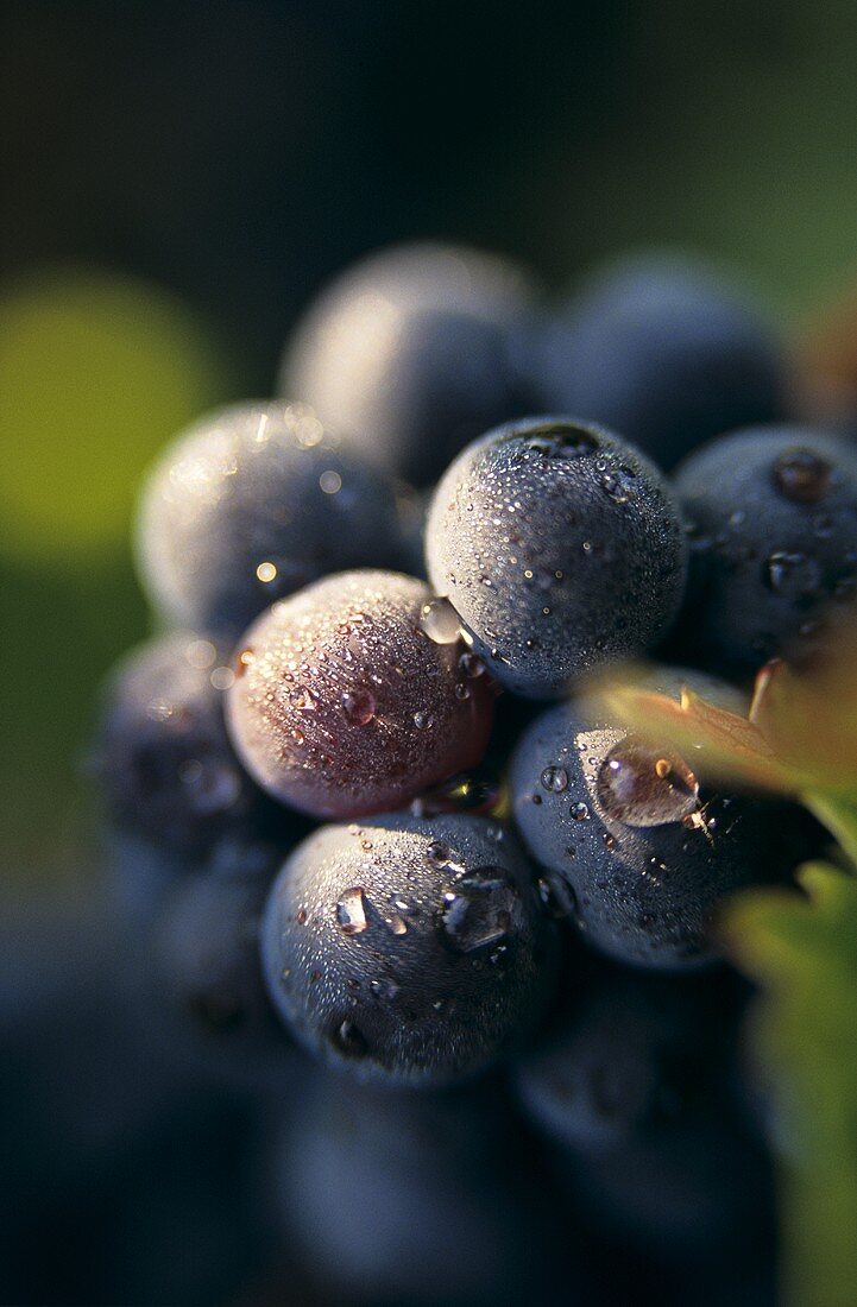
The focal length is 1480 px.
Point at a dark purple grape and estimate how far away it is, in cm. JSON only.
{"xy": [640, 834], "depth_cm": 7.4}
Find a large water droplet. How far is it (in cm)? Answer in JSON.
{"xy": [646, 784], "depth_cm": 7.4}
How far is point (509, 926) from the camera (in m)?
0.077
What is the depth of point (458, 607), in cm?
7.8
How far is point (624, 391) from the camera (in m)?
0.096
